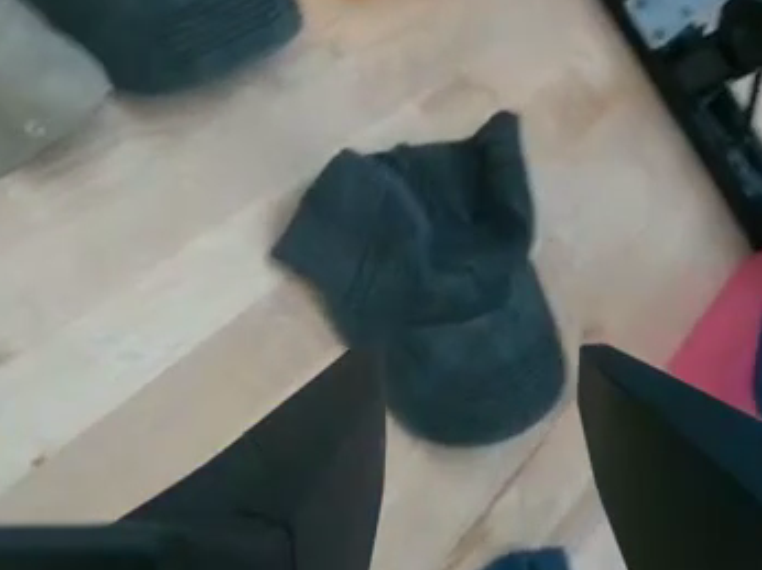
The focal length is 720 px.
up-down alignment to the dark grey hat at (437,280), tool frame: down by 4.0 inches
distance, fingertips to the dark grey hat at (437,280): 11.4 inches
